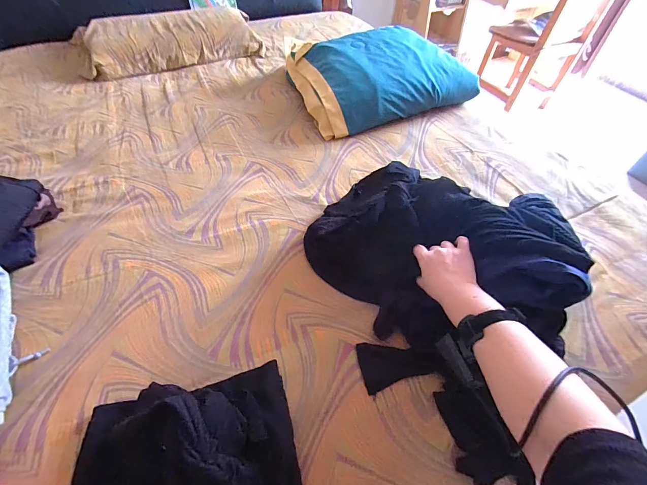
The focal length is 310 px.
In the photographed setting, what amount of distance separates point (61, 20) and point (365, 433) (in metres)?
1.951

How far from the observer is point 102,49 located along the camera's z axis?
44.51 inches

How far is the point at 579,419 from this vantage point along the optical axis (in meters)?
0.264

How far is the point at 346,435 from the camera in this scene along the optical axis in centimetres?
47.2

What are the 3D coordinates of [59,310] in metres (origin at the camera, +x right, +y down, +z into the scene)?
(-0.497, 0.129, 0.584)

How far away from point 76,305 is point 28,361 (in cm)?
11.0

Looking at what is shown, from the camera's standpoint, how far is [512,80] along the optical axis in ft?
7.247

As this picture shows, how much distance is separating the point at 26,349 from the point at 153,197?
40.0cm

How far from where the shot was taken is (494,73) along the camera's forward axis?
2194mm

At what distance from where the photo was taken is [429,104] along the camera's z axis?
1021mm

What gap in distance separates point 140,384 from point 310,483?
1.014ft

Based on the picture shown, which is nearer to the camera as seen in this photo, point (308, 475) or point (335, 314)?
point (308, 475)

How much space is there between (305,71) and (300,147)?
31.9 centimetres

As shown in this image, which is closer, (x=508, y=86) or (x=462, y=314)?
(x=462, y=314)

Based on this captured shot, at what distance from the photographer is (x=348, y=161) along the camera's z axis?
90.0 cm

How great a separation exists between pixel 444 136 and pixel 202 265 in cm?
80.8

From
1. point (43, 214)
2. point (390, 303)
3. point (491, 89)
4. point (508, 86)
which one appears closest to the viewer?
point (390, 303)

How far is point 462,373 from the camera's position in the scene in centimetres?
40.6

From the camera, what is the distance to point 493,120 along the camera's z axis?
6.911 ft

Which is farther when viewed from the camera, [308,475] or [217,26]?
[217,26]

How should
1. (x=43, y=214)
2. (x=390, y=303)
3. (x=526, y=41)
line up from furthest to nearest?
(x=526, y=41), (x=43, y=214), (x=390, y=303)

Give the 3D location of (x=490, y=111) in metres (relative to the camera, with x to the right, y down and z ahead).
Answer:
(1.121, -0.882, 2.082)

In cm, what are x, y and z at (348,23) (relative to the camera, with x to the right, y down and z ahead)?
(12.5, -110.9, 156.9)
